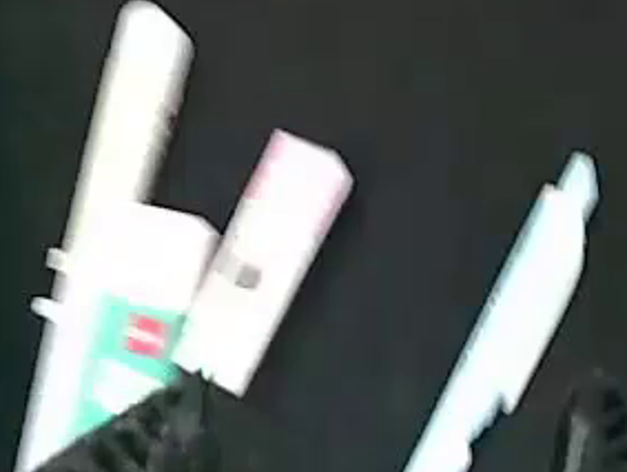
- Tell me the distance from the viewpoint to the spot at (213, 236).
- 0.249 m
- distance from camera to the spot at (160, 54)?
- 0.248 m
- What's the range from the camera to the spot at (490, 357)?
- 0.246 m
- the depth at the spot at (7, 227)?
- 0.252 m
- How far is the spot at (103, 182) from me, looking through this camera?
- 0.248 m
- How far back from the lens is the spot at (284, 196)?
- 0.247 m
